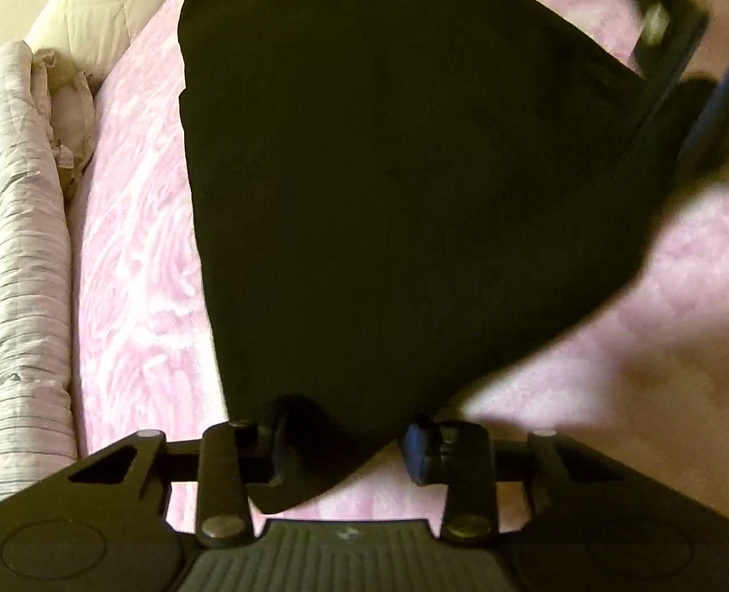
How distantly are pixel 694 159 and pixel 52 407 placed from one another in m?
0.50

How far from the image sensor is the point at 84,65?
73.7cm

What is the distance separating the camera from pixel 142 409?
0.801ft

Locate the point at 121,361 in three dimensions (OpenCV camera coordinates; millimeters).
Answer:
(-184, 48, 280)

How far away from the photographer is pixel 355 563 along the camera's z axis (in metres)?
0.05

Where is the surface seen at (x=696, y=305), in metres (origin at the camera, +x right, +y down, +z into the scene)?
(0.100, 0.001, 0.097)

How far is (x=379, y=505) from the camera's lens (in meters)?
0.14

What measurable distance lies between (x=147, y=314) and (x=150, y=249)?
58 millimetres

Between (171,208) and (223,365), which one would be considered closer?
(223,365)

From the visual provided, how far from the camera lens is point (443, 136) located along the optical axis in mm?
156

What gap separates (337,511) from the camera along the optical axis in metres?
0.15

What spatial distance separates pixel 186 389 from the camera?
216 mm

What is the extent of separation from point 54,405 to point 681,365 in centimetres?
47.1

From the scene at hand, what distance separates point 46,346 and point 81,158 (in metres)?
0.38

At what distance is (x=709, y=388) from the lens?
0.09 meters

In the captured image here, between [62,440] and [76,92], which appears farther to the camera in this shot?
[76,92]

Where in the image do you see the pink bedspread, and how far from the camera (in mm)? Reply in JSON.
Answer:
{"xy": [141, 259], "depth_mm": 301}

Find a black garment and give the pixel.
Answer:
[401,181]

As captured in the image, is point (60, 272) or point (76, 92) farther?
point (76, 92)
